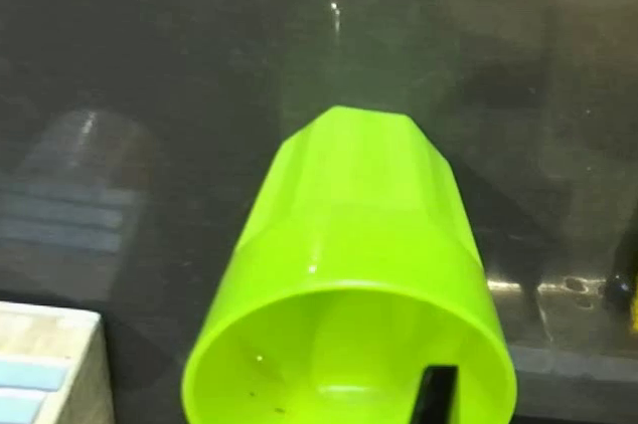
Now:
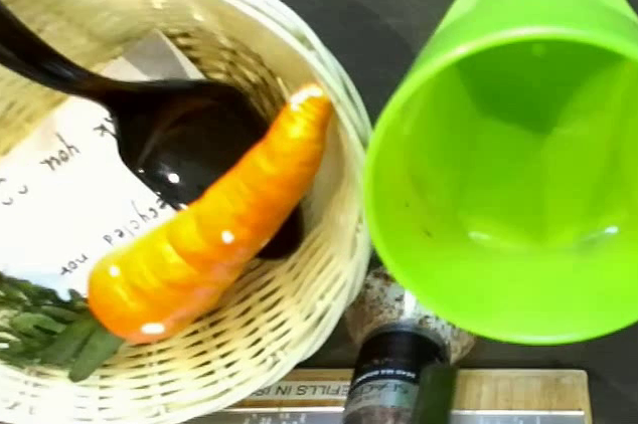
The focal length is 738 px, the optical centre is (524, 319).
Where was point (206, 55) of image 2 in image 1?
out of view
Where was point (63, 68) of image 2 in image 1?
out of view
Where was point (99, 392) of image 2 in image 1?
out of view
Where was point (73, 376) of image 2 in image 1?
out of view
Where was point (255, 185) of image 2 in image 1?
out of view
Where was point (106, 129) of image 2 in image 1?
out of view
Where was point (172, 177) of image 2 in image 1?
out of view
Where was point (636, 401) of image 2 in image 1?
[176, 357]
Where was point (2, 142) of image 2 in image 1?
out of view
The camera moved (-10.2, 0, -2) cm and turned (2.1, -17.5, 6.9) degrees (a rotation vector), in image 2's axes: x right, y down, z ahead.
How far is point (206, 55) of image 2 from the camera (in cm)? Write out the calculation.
Same point in image 1: out of view, so can't triangulate
Depth by eye ≈ 26.2 cm
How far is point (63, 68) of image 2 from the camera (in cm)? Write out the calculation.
Same point in image 1: out of view, so can't triangulate
Depth by eye ≈ 22.3 cm
